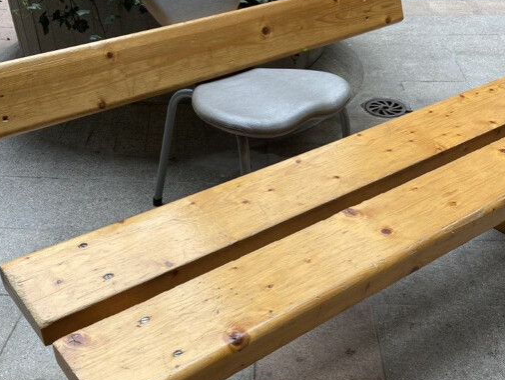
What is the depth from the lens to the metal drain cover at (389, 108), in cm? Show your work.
Edges: (361, 107), (411, 110)
Physical size across the view ≈ 28.0 cm
Apparent size = √((411 − 361)² + (110 − 107)²) = 50 px
Focal length ≈ 640 px
Distance from the camera = focal length × physical size ÷ apparent size = 640 × 28.0 ÷ 50 = 358.4 cm
